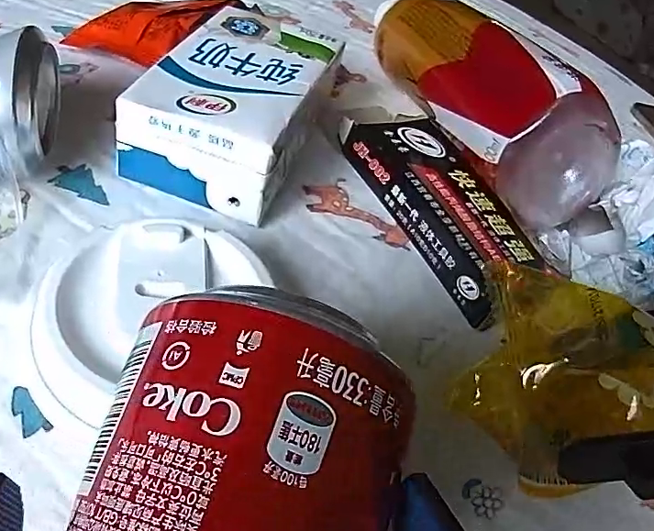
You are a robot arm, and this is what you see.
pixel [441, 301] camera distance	8.8 inches
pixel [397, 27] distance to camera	11.2 inches
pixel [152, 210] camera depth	8.6 inches
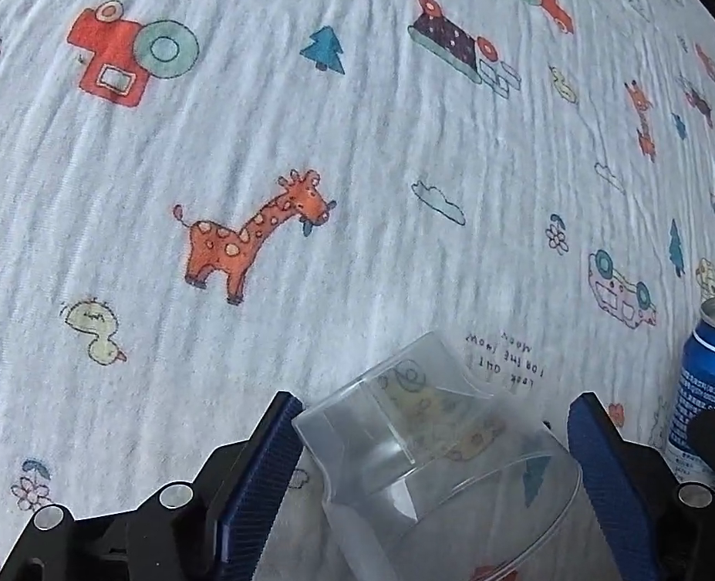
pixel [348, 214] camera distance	5.7 inches
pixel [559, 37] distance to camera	7.9 inches
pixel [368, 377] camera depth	5.4 inches
